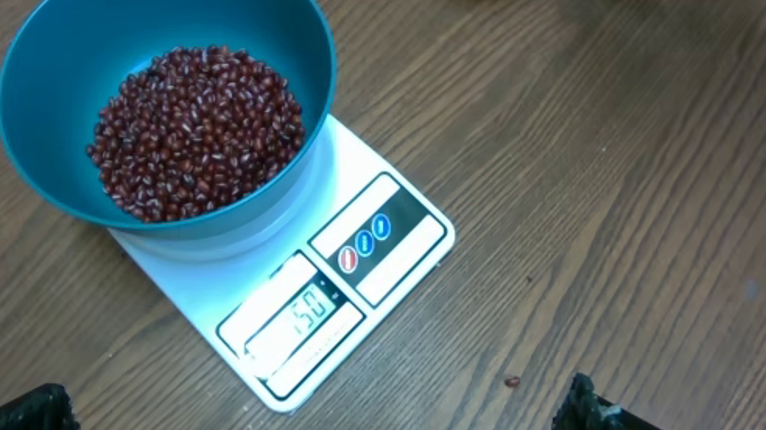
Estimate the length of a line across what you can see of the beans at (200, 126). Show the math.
Actual size: about 12.1 cm
Opposite edges: (104, 188), (279, 77)
Size in the image = sqrt((279 - 104)^2 + (188 - 77)^2) = 207 px
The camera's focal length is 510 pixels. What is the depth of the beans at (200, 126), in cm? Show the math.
Depth = focal length * actual size / size in the image = 510 * 12.1 / 207 = 29.8 cm
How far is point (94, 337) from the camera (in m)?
0.304
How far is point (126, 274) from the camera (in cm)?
31.8
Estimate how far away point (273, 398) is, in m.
0.275
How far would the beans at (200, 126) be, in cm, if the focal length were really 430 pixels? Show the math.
Depth = focal length * actual size / size in the image = 430 * 12.1 / 207 = 25.1 cm
